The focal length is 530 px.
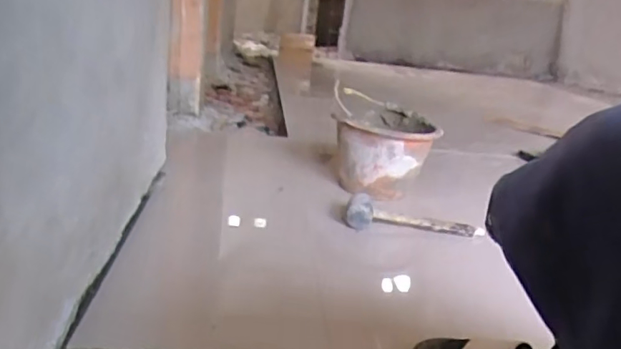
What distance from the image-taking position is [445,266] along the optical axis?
124.1 centimetres

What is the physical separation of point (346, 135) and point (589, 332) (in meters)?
1.018

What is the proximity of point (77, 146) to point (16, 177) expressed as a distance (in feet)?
0.581

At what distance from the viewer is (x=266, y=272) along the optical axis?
1332mm

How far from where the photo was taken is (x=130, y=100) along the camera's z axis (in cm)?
94.9

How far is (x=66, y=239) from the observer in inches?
25.00

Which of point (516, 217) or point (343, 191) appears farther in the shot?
point (343, 191)

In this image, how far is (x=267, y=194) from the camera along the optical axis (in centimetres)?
138.2

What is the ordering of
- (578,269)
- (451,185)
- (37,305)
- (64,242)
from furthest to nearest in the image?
(451,185), (64,242), (37,305), (578,269)

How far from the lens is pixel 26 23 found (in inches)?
18.99

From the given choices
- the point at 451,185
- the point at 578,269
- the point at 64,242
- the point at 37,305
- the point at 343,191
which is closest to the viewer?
the point at 578,269

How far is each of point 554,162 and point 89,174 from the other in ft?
1.867

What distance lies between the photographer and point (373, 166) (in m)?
1.314

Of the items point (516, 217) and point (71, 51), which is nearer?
point (516, 217)

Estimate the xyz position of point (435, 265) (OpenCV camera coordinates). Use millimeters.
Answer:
(291, 213, 1246)

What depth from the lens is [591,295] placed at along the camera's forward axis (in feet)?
1.199

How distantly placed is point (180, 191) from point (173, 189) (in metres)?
0.022

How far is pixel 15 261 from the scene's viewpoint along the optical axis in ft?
1.615

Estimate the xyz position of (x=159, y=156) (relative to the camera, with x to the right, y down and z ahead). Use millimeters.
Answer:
(-365, -44, 1294)

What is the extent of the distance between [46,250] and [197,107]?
164.9cm

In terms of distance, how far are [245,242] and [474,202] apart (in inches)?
25.33

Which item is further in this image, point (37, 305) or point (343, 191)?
point (343, 191)

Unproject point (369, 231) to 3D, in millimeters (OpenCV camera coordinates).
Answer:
(130, 125, 1178)
